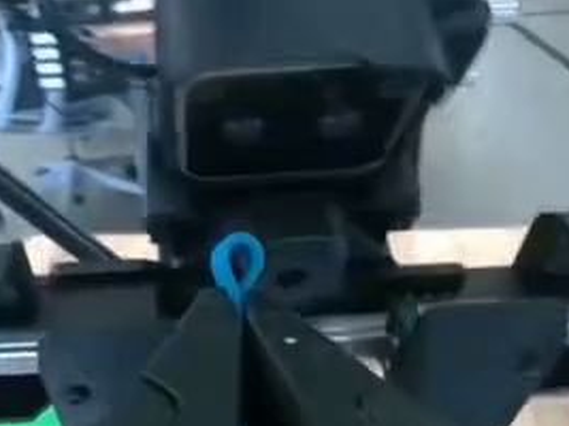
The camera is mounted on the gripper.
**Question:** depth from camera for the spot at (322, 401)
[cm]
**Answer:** 7.2 cm

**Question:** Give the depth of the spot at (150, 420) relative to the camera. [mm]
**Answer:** 64 mm

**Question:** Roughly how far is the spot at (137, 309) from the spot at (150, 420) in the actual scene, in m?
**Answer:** 0.076 m

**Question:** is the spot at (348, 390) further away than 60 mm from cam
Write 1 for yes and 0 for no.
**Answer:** 1

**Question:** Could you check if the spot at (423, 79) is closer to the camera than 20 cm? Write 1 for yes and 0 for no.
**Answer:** 1

